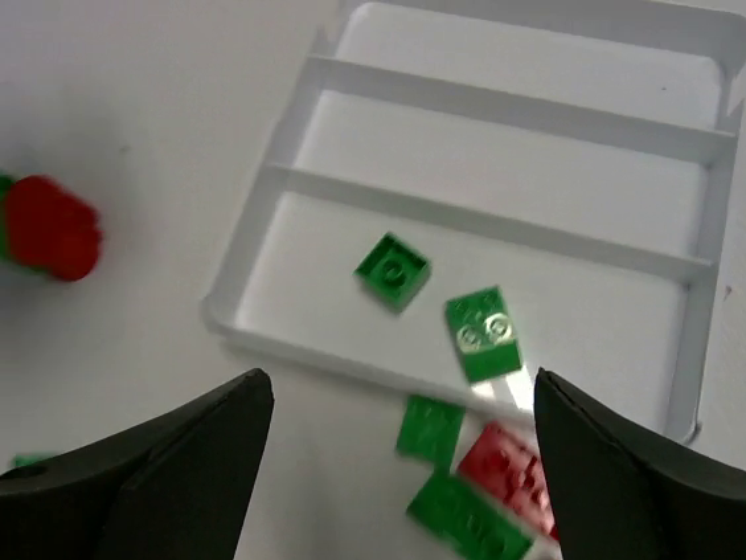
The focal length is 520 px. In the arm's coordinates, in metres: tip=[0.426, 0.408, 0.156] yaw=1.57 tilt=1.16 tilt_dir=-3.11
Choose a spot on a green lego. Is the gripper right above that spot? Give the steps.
Green lego: at (478, 317)
Where the gripper would land: (427, 420)
Offset right in the picture ~ 0.026 m
Offset up in the picture ~ 0.052 m
Picture right, in the arm's axes = (cos(yaw), sin(yaw)) = (cos(1.57), sin(1.57)) = (0.001, 1.000)
Picture up, in the arm's axes = (-sin(yaw), cos(yaw)) = (-1.000, 0.001)
Move = offset right * picture right + offset up * picture up = 0.026 * (0.001, 1.000) + 0.052 * (-1.000, 0.001) = (-0.052, 0.026) m
New position = tip + move = (0.426, 0.408) + (-0.052, 0.026) = (0.374, 0.434) m
Length of the move = sqrt((-0.052)**2 + 0.026**2) = 0.058 m
Lined up (within 0.02 m)? 0.058 >= 0.02, so no
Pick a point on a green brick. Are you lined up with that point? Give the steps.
Green brick: at (447, 509)
Where the gripper would land: (427, 420)
Offset right in the picture ~ 0.010 m
Offset up in the picture ~ -0.043 m
Picture right, in the arm's axes = (cos(yaw), sin(yaw)) = (cos(1.57), sin(1.57)) = (0.001, 1.000)
Picture up, in the arm's axes = (-sin(yaw), cos(yaw)) = (-1.000, 0.001)
Move = offset right * picture right + offset up * picture up = 0.010 * (0.001, 1.000) + (-0.043) * (-1.000, 0.001) = (0.043, 0.010) m
New position = tip + move = (0.426, 0.408) + (0.043, 0.010) = (0.469, 0.418) m
Length of the move = sqrt(0.043**2 + 0.010**2) = 0.044 m
Lined up (within 0.02 m)? 0.044 >= 0.02, so no
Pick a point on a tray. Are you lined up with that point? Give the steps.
Tray: at (545, 144)
Where the gripper would land: (427, 420)
Offset right in the picture ~ 0.068 m
Offset up in the picture ~ 0.158 m
Picture right, in the arm's axes = (cos(yaw), sin(yaw)) = (cos(1.57), sin(1.57)) = (0.001, 1.000)
Picture up, in the arm's axes = (-sin(yaw), cos(yaw)) = (-1.000, 0.001)
Move = offset right * picture right + offset up * picture up = 0.068 * (0.001, 1.000) + 0.158 * (-1.000, 0.001) = (-0.158, 0.068) m
New position = tip + move = (0.426, 0.408) + (-0.158, 0.068) = (0.268, 0.476) m
Length of the move = sqrt((-0.158)**2 + 0.068**2) = 0.172 m
Lined up (within 0.02 m)? 0.172 >= 0.02, so no
